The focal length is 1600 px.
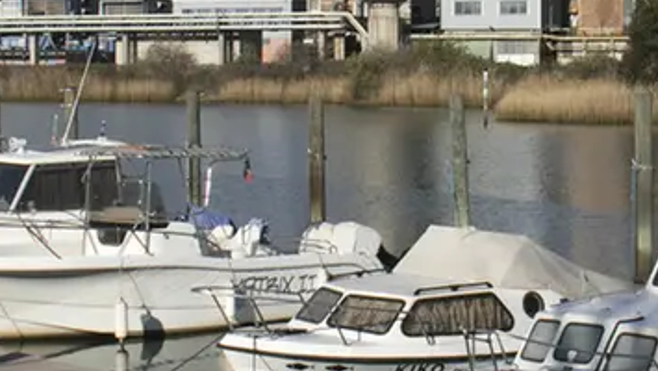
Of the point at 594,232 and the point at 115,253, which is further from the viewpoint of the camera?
the point at 594,232

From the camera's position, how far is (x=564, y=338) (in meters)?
17.8

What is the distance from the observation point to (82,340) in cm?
2569

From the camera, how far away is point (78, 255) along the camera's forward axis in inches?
1014

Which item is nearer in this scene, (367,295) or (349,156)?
(367,295)

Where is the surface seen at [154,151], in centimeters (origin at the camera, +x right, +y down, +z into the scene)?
(-295, -58, 2735)

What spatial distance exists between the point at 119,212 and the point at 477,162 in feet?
97.9

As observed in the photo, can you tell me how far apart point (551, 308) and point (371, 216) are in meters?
22.5

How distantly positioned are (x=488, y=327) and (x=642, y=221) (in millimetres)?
7481

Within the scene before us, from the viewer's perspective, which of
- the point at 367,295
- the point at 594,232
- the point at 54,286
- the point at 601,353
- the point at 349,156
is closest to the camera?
the point at 601,353

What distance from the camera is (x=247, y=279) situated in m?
25.6

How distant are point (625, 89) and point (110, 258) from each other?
4896cm

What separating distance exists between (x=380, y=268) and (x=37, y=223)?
5603 mm

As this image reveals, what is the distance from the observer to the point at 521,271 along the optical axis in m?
22.0

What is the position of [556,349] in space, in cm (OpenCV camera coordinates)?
(253, 182, 1764)

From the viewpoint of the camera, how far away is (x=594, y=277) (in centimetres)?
2382

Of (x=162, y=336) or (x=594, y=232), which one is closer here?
(x=162, y=336)

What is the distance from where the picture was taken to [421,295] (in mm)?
20392

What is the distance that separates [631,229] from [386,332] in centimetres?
1865

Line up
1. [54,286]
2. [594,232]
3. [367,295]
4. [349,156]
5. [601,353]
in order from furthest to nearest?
1. [349,156]
2. [594,232]
3. [54,286]
4. [367,295]
5. [601,353]

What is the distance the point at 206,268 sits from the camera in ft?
84.7

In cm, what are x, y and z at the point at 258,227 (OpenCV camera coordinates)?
(-119, 70, 2721)

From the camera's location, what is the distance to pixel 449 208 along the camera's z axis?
4194cm
